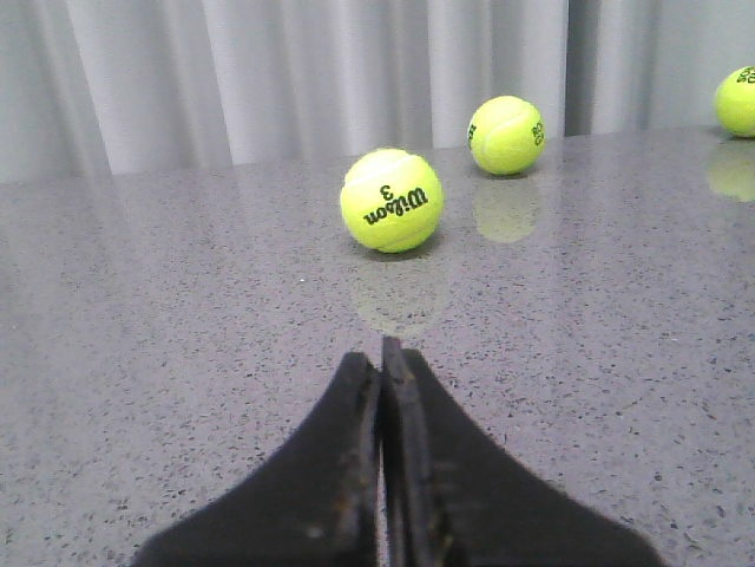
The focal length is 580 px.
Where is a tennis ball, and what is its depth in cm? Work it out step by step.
Pixel: (392, 194)
Endpoints: (391, 149), (391, 252)
Apparent size = 252 − 149 = 103 px
Real size ≈ 6.7 cm
Distance = focal length × real size ÷ apparent size = 580 × 6.7 ÷ 103 = 37.7 cm
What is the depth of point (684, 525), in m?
0.178
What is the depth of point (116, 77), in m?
0.635
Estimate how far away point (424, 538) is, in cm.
6.8
